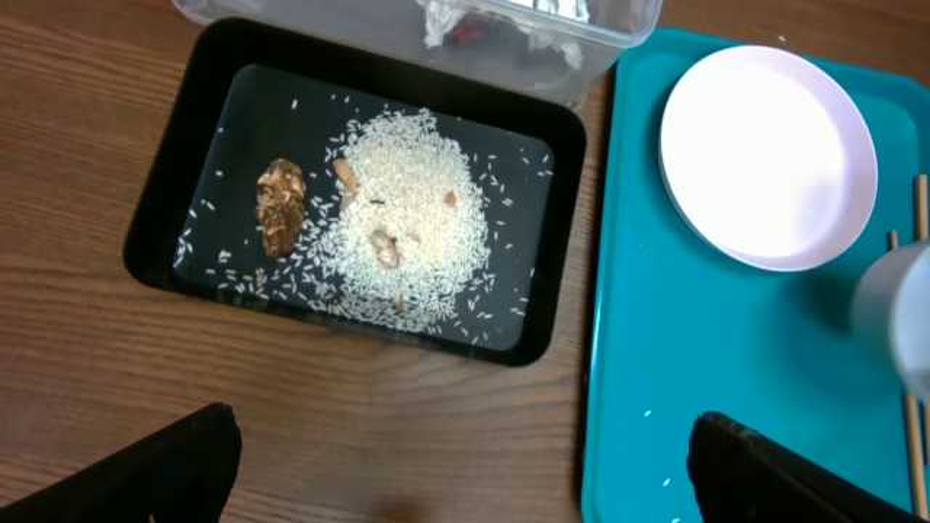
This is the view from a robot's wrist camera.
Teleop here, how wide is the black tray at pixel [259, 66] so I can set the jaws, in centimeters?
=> 18.7
